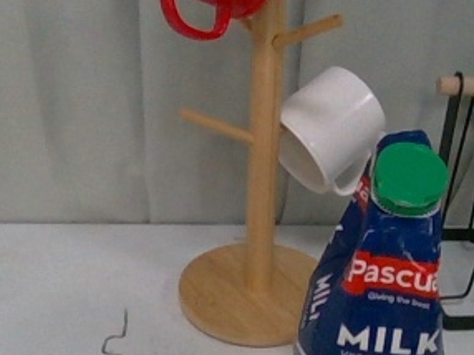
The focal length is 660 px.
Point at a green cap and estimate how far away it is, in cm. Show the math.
Location: (408, 170)
Opposite edges: (373, 179), (448, 179)
Size in pixels = 448 - 373 = 75 px
Physical size: about 3.0 cm
Distance = focal length * physical size / size in pixels = 660 * 3.0 / 75 = 26.4 cm
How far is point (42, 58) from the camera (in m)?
0.51
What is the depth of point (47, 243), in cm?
59.6
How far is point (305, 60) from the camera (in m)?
0.51
